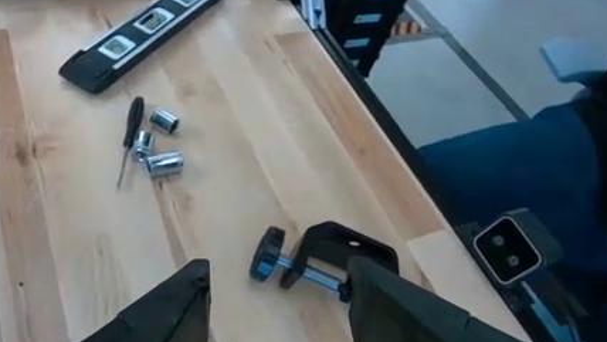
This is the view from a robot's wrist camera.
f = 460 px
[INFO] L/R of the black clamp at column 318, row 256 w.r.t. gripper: Right.
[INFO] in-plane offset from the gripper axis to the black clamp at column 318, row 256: Right: 0.04 metres, then down: 0.10 metres.
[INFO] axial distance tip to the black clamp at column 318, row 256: 0.20 metres.
